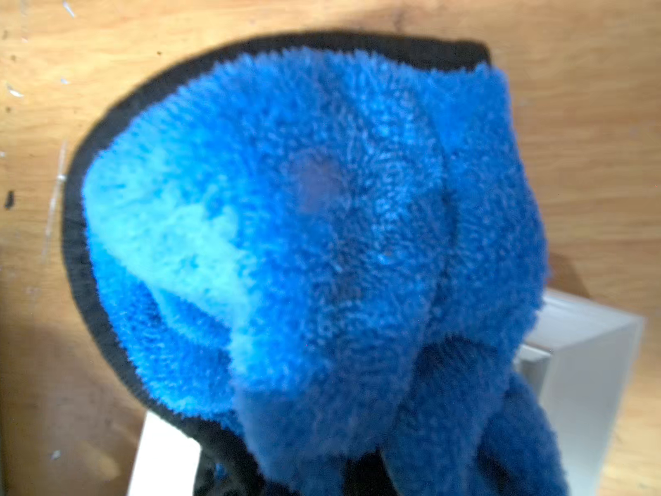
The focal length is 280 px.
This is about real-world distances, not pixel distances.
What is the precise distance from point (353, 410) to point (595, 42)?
0.139 meters

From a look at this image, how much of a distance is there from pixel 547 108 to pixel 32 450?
266 millimetres

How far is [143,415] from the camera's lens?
0.394ft

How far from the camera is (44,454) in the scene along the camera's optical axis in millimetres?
126

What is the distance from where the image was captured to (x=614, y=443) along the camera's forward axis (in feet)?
0.330

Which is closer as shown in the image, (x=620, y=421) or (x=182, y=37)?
(x=620, y=421)

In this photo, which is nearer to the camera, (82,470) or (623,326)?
(623,326)

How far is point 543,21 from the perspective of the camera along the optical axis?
0.105m

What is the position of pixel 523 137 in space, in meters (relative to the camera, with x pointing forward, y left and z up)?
(0.105, -0.069, 0.037)

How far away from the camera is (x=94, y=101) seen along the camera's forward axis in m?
0.127

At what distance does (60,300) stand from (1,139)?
0.289ft

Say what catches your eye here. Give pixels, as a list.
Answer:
- cloth [322, 237]

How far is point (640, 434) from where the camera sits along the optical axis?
0.328 ft

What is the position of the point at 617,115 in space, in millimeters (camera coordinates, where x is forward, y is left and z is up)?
(102, -98, 42)

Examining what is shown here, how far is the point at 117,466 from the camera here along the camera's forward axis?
0.121m

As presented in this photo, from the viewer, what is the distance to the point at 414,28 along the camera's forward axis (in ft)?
0.358

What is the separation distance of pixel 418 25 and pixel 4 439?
0.264 m
